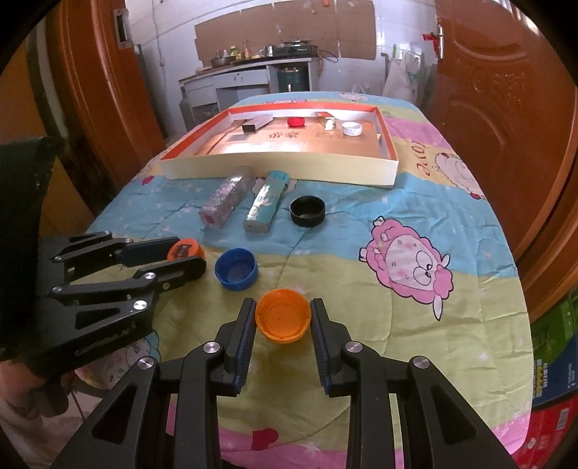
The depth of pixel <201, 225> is 20.7 centimetres.
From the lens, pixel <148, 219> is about 22.6 centimetres away.
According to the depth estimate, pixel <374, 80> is 146.5 centimetres from the camera.
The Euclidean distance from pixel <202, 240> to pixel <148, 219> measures 9.5 centimetres.
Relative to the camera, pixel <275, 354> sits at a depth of 12.3 centimetres.
